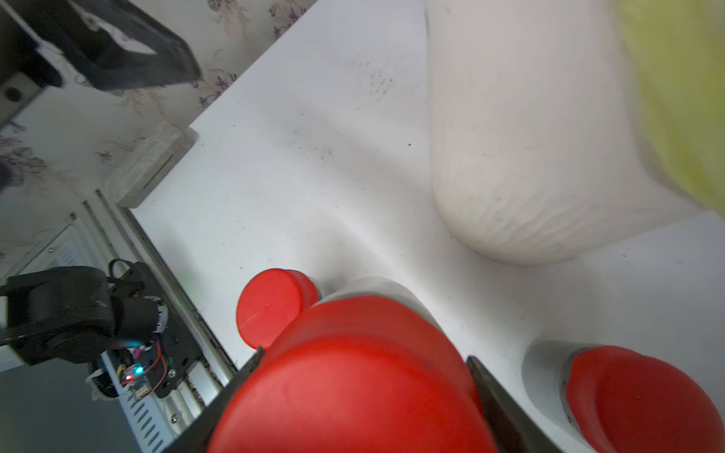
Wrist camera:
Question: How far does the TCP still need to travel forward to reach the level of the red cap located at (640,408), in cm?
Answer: 3.2 cm

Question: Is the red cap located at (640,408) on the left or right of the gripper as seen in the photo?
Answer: right

